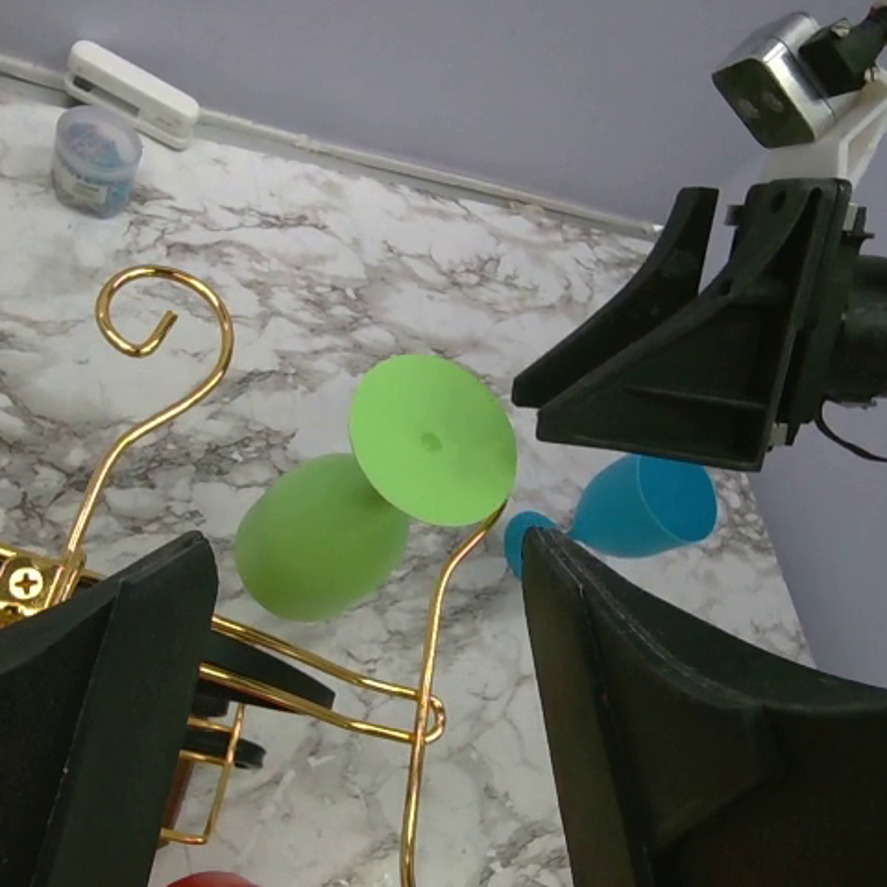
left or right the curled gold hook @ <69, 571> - left
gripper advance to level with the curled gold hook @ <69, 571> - 0.5 inches
